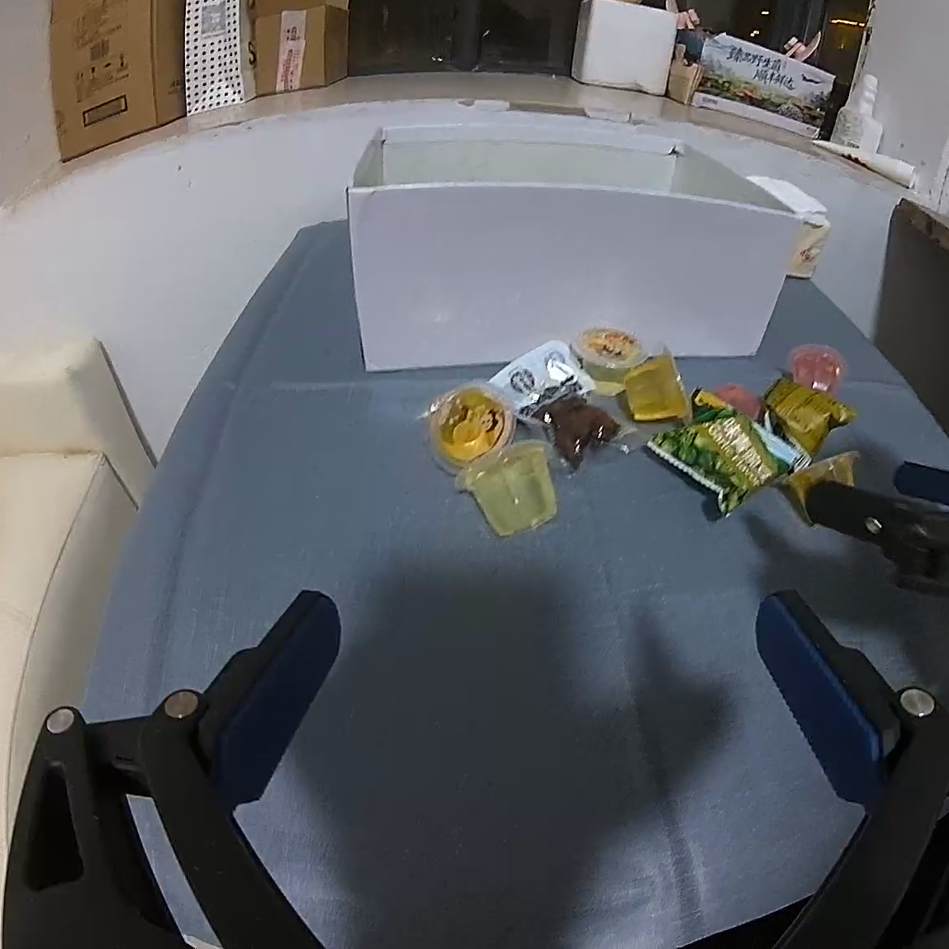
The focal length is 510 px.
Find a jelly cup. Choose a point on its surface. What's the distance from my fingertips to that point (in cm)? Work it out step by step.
Where the fingertips would meet: at (550, 579), depth: about 13.1 cm
Jelly cup: at (512, 488), depth: about 21.9 cm
Forward = object depth - fingertip depth = 21.9 - 13.1 = 8.8 cm
Right of the fingertips: about -1.7 cm
Down from the fingertips: about -1.7 cm
Straight-line distance = sqrt(forward^2 + right^2 + down^2) = sqrt(8.8^2 + (-1.7)^2 + (-1.7)^2) = 9.1 cm
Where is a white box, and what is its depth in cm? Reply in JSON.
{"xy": [494, 242], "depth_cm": 25.8}
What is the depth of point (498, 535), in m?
0.227
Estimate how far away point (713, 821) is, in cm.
14.6
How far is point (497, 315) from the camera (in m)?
0.293
